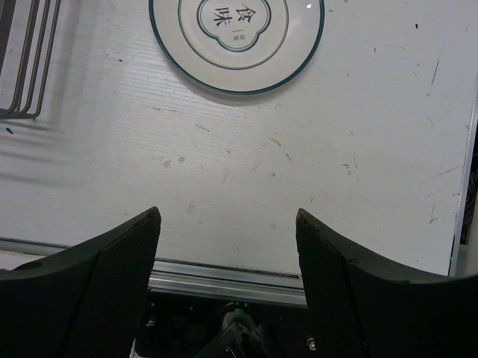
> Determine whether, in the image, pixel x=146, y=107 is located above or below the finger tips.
above
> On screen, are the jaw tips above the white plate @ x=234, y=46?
no
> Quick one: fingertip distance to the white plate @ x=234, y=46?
~22.6 centimetres
